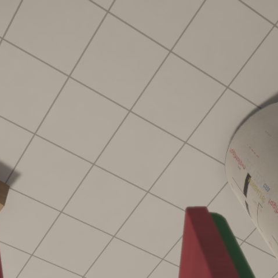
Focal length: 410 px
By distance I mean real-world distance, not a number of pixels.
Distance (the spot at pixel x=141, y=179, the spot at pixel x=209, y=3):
4.2 inches.
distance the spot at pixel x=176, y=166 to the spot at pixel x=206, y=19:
3.4 inches.
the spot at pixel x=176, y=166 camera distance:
10.0 inches.
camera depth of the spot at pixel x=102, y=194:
10.0 inches.
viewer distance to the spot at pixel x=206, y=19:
8.6 inches.
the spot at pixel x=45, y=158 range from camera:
9.4 inches.
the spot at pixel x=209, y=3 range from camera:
8.4 inches.
